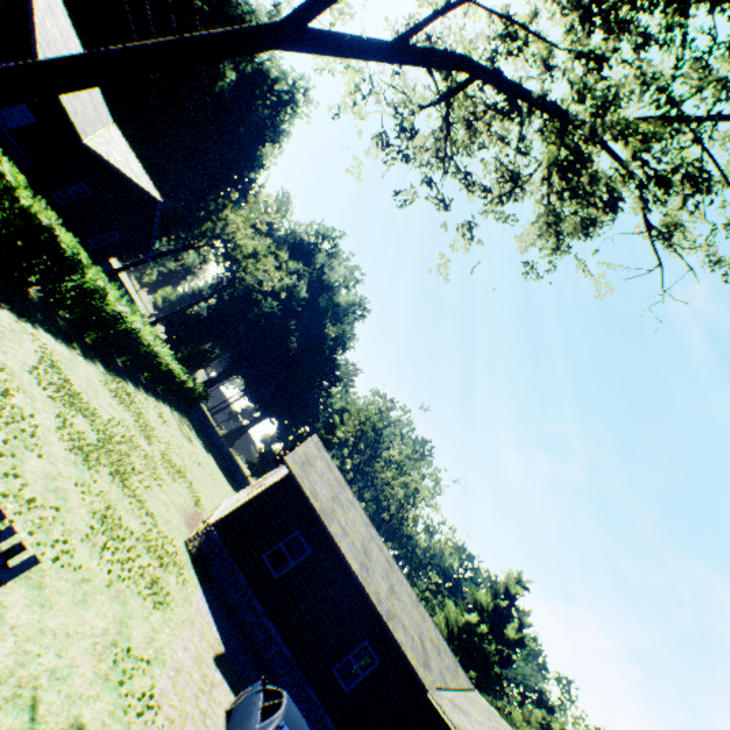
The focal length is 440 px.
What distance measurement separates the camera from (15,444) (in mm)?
9042

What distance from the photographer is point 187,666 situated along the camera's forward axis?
34.0 ft

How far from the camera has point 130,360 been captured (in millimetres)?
27424

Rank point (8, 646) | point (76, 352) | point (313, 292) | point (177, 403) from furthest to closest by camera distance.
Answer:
1. point (313, 292)
2. point (177, 403)
3. point (76, 352)
4. point (8, 646)

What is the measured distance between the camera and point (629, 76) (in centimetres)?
1212

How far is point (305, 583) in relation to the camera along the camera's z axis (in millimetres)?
16989

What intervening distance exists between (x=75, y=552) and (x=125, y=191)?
22.8 metres

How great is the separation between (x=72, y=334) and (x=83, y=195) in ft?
30.6

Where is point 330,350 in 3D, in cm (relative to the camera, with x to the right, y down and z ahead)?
(-583, -250, 7707)

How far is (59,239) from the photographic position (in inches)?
576

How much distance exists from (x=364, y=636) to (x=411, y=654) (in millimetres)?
1926

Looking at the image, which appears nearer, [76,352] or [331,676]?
[331,676]

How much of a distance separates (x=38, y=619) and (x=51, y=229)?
38.1 ft

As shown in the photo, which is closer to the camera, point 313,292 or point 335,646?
point 335,646

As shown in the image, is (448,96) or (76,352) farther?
(76,352)

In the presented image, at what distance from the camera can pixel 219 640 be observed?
1366cm

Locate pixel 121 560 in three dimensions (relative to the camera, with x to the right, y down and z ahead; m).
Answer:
(-5.58, 4.52, 10.48)

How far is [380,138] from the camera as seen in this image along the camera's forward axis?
1672cm

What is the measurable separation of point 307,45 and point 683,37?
8.52 meters

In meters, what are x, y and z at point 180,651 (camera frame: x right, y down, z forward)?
(-4.27, 6.70, 10.51)

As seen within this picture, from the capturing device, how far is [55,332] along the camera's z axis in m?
16.8

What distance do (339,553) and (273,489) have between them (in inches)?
140

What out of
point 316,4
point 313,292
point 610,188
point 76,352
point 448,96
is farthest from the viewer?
point 313,292
